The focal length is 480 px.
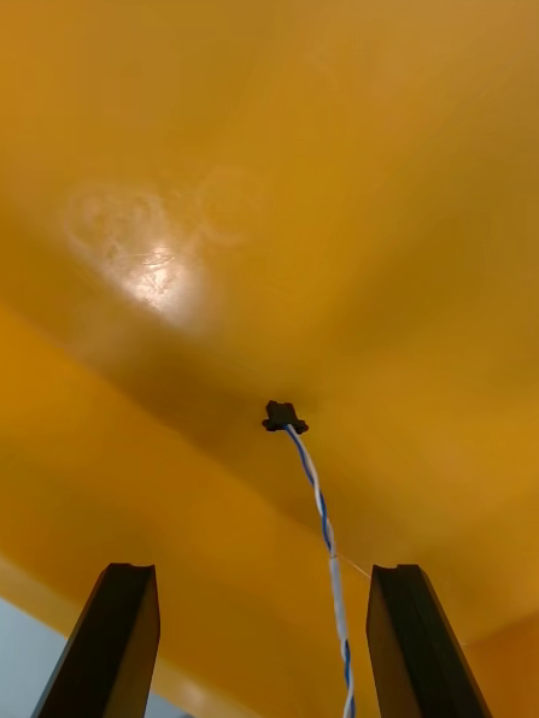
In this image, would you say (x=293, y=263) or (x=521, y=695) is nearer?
(x=293, y=263)

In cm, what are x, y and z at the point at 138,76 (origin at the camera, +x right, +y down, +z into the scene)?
(-3.4, -7.2, 11.9)

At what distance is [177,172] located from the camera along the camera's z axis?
0.128 m

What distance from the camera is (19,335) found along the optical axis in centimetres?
15.3

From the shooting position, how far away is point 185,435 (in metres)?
0.169

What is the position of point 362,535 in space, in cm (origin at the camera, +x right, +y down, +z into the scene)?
(3.5, 6.6, 17.9)

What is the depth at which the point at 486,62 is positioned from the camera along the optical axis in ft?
0.351

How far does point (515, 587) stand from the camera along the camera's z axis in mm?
180

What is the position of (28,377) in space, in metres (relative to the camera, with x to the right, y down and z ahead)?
(-0.074, 0.006, 0.145)

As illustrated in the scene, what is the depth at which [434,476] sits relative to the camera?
16.2cm

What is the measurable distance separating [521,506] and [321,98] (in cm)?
14.4

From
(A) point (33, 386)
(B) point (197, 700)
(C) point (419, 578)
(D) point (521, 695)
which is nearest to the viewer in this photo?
(C) point (419, 578)

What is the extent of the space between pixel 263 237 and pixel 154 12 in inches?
2.37

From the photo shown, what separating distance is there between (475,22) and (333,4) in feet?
0.106

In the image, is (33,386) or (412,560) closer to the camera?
(33,386)

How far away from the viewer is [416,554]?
180mm

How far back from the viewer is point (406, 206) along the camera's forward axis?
0.407 feet

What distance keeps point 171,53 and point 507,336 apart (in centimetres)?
11.7

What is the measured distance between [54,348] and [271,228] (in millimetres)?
84

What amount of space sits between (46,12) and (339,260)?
3.83 inches

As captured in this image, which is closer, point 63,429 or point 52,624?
point 52,624

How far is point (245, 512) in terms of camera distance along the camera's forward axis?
0.549 feet

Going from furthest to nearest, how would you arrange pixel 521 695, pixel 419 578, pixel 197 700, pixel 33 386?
pixel 521 695 → pixel 33 386 → pixel 197 700 → pixel 419 578
